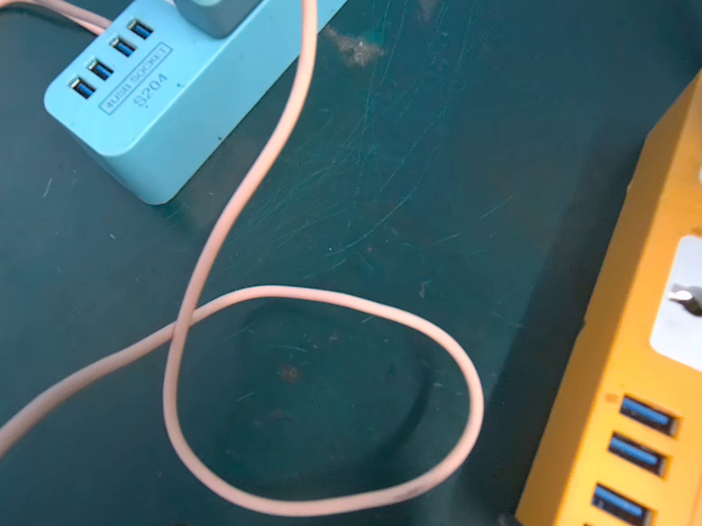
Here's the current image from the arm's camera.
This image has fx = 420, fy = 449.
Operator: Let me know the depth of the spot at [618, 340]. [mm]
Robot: 109 mm
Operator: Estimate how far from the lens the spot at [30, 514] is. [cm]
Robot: 13.5 cm
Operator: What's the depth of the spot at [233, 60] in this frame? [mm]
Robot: 161 mm
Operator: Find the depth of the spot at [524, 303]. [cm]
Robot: 14.5 cm
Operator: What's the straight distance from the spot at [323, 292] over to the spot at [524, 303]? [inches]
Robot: 2.7 in
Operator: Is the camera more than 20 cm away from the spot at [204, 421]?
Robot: no
